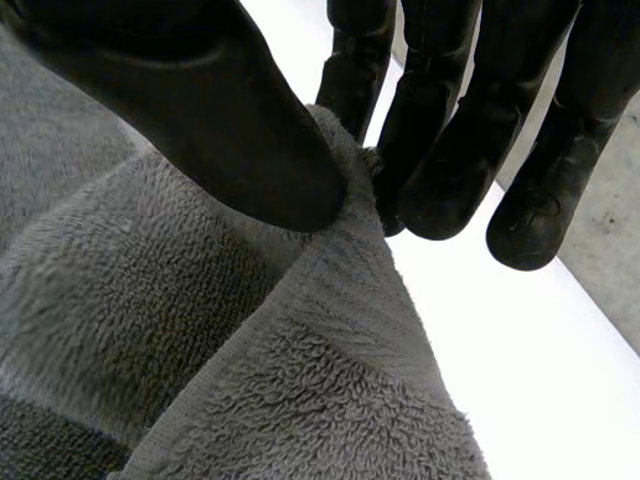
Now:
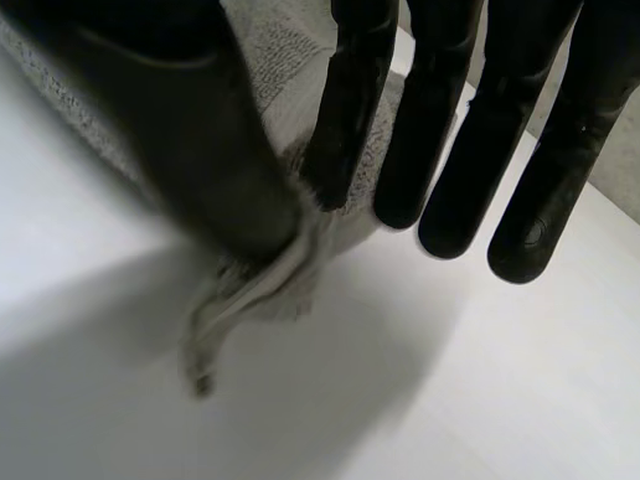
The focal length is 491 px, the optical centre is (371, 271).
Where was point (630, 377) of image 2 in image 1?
out of view
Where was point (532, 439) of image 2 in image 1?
out of view
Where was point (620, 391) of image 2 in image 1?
out of view
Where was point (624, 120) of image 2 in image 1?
out of view
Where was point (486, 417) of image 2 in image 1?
out of view
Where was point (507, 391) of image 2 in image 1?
out of view
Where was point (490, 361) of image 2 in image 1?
out of view
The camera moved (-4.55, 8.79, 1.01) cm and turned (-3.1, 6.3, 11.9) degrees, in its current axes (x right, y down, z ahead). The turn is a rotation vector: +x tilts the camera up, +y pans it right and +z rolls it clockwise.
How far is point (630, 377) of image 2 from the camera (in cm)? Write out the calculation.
Same point in image 1: out of view, so can't triangulate
Estimated depth ≈ 27.6 cm
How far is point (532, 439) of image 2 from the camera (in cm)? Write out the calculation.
Same point in image 1: out of view, so can't triangulate
Estimated depth ≈ 19.9 cm
